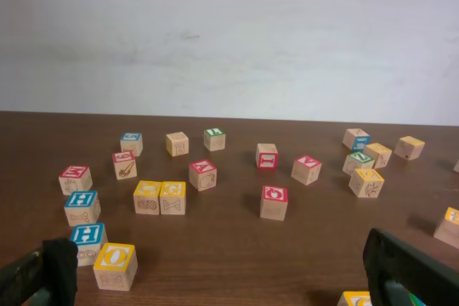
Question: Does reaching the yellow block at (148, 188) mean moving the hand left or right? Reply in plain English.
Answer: In this image, the yellow block at (148, 188) sits on the gripper's left.

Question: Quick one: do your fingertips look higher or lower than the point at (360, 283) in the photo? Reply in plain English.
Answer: In the photo, the fingertips appear higher than the point at (360, 283).

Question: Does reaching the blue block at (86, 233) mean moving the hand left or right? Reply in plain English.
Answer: In this image, the blue block at (86, 233) sits on the gripper's left.

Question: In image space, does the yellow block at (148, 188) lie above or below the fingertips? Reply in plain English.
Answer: In the image, the yellow block at (148, 188) is above the fingertips.

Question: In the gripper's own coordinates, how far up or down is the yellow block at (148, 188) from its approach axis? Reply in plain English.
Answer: In the gripper's own frame, the vertical correction needed to align with the yellow block at (148, 188) is 11.8 centimetres down.

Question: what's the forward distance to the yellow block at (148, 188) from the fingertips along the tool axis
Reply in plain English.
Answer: The gripper's remaining advance to be level with the yellow block at (148, 188) is 22.0 centimetres.

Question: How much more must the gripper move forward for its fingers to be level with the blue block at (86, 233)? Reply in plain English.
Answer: In the gripper's forward direction, the gap from the tips to the blue block at (86, 233) measures 13.9 centimetres.

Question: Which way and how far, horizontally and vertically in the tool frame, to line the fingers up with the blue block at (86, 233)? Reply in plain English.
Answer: The alignment correction needed for the blue block at (86, 233) in the end effector's frame is 12.5 centimetres left and 11.9 centimetres down.

